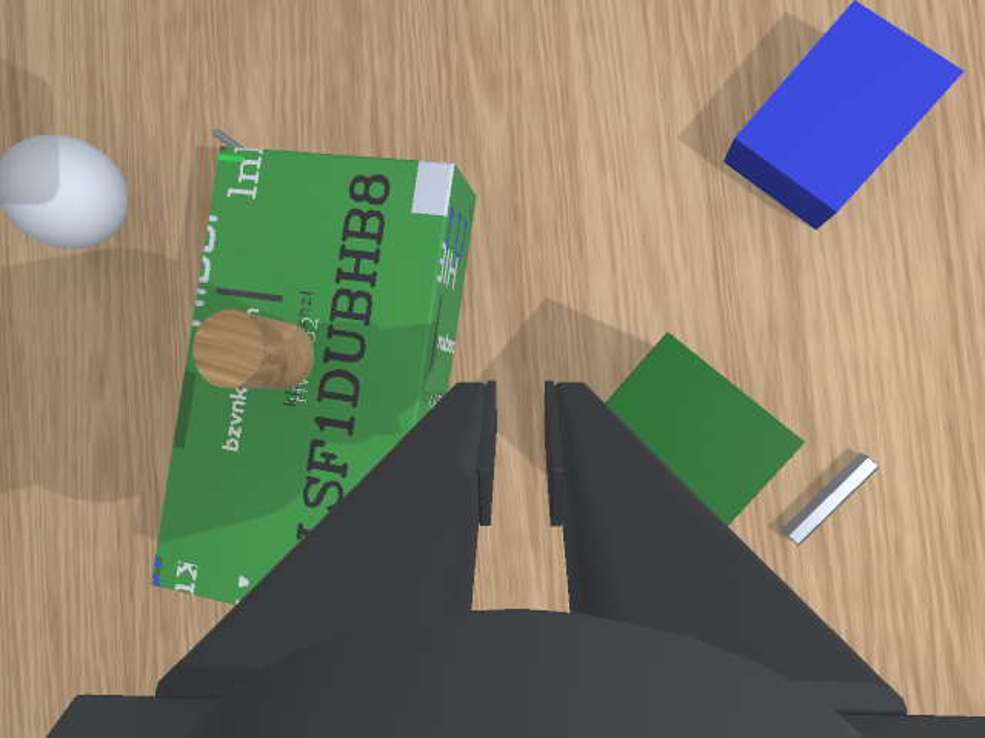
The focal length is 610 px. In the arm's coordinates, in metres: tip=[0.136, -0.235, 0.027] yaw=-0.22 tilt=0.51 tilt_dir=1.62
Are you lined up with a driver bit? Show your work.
Driver bit: pixel (830, 498)
Where the gripper would land: (553, 403)
Offset right in the image ≈ 0.082 m
Offset up in the image ≈ -0.029 m
Image right, in the arm's axes = (cos(yaw), sin(yaw)) = (cos(-0.22), sin(-0.22)) = (0.976, -0.218)
Image up, in the arm's axes = (-sin(yaw), cos(yaw)) = (0.218, 0.976)
Move = offset right × image right + offset up × image up = 0.082 × (0.976, -0.218) + (-0.029) × (0.218, 0.976) = (0.074, -0.046) m
Goal = tip + move = (0.136, -0.235) + (0.074, -0.046) = (0.210, -0.281) m
Distance to move = √(0.074² + (-0.046)²) = 0.087 m
Lined up (within 0.02 m)? 0.087 ≥ 0.02, so no
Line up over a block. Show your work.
Block: pixel (704, 428)
Where the gripper would land: (553, 403)
Offset right in the image ≈ 0.041 m
Offset up in the image ≈ -0.006 m
Image right, in the arm's axes = (cos(yaw), sin(yaw)) = (cos(-0.22), sin(-0.22)) = (0.976, -0.218)
Image up, in the arm's axes = (-sin(yaw), cos(yaw)) = (0.218, 0.976)
Move = offset right × image right + offset up × image up = 0.041 × (0.976, -0.218) + (-0.006) × (0.218, 0.976) = (0.039, -0.015) m
Goal = tip + move = (0.136, -0.235) + (0.039, -0.015) = (0.175, -0.250) m
Distance to move = √(0.039² + (-0.015)²) = 0.042 m
Lined up to begin with (within 0.02 m)? 0.042 ≥ 0.02, so no
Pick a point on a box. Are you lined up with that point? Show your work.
Box: pixel (367, 331)
Where the gripper would land: (553, 403)
Offset right in the image ≈ -0.054 m
Offset up in the image ≈ 0.021 m
Image right, in the arm's axes = (cos(yaw), sin(yaw)) = (cos(-0.22), sin(-0.22)) = (0.976, -0.218)
Image up, in the arm's axes = (-sin(yaw), cos(yaw)) = (0.218, 0.976)
Move = offset right × image right + offset up × image up = -0.054 × (0.976, -0.218) + 0.021 × (0.218, 0.976) = (-0.048, 0.032) m
Goal = tip + move = (0.136, -0.235) + (-0.048, 0.032) = (0.088, -0.203) m
Distance to move = √((-0.048)² + 0.032²) = 0.058 m
Lined up (within 0.02 m)? 0.058 ≥ 0.02, so no
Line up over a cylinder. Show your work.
Cylinder: pixel (251, 351)
Where the gripper would land: (553, 403)
Offset right in the image ≈ -0.074 m
Offset up in the image ≈ 0.013 m
Image right, in the arm's axes = (cos(yaw), sin(yaw)) = (cos(-0.22), sin(-0.22)) = (0.976, -0.218)
Image up, in the arm's axes = (-sin(yaw), cos(yaw)) = (0.218, 0.976)
Move = offset right × image right + offset up × image up = -0.074 × (0.976, -0.218) + 0.013 × (0.218, 0.976) = (-0.069, 0.029) m
Goal = tip + move = (0.136, -0.235) + (-0.069, 0.029) = (0.067, -0.206) m
Distance to move = √((-0.069)² + 0.029²) = 0.075 m
Lined up to begin with (within 0.02 m)? 0.075 ≥ 0.02, so no
